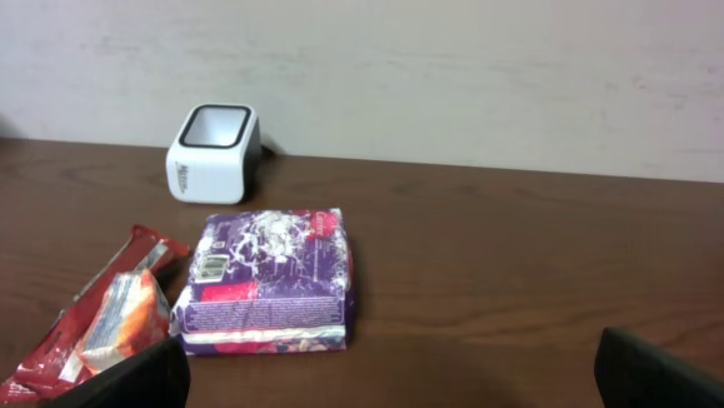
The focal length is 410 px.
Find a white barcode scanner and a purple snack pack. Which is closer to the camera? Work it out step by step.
White barcode scanner: pixel (214, 152), depth ≈ 45.4 cm
Purple snack pack: pixel (266, 298), depth ≈ 27.0 cm
Compare the depths: 27.0 < 45.4
Answer: purple snack pack
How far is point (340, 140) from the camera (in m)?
0.60
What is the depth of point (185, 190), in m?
0.47
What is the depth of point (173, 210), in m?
0.46
